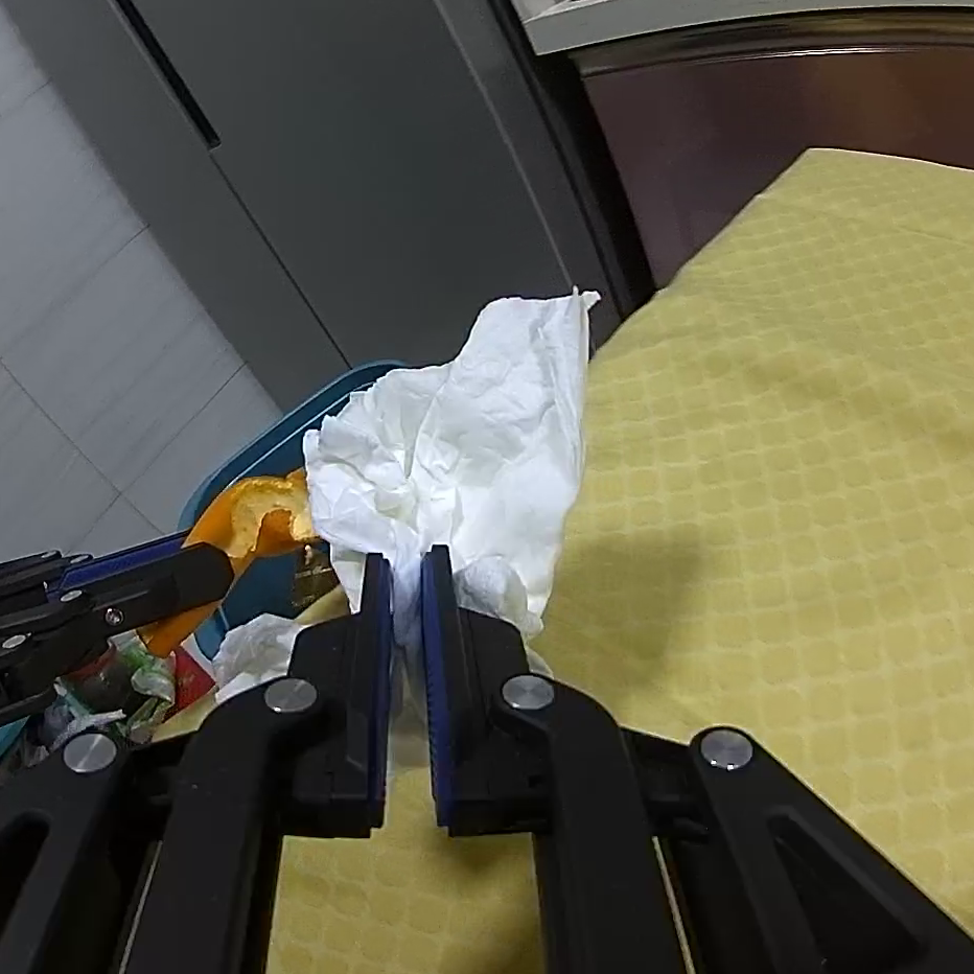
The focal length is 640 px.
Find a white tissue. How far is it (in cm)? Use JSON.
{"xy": [461, 457], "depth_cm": 14.5}
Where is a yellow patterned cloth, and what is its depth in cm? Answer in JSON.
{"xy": [903, 513], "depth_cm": 14.4}
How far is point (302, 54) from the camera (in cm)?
63.6
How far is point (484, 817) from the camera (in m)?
0.067
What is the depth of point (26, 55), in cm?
96.6
